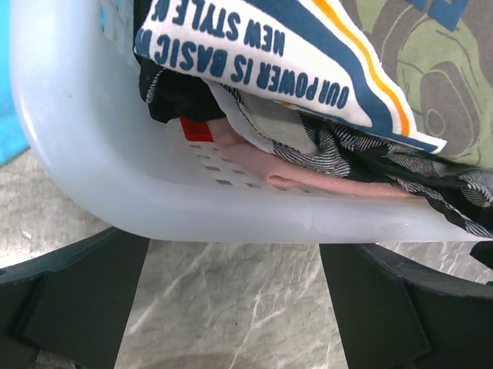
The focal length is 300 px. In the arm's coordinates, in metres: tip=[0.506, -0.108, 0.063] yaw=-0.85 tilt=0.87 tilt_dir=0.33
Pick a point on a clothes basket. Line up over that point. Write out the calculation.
Clothes basket: at (129, 167)
Going straight down, the gripper lands at: (207, 207)
Gap right in the picture ≈ -0.051 m
Gap up in the picture ≈ 0.030 m
Picture right, in the arm's axes = (cos(yaw), sin(yaw)) = (cos(-0.85), sin(-0.85)) = (0.660, -0.751)
Picture up, in the arm's axes = (-sin(yaw), cos(yaw)) = (0.751, 0.660)
Move = gap right · picture right + gap up · picture up = -0.051 · (0.660, -0.751) + 0.030 · (0.751, 0.660) = (-0.011, 0.058) m
Target = tip + move = (0.506, -0.108) + (-0.011, 0.058) = (0.495, -0.050) m
Length of the move = √((-0.011)² + 0.058²) = 0.059 m
Lined up already (within 0.02 m)? 0.059 ≥ 0.02, so no
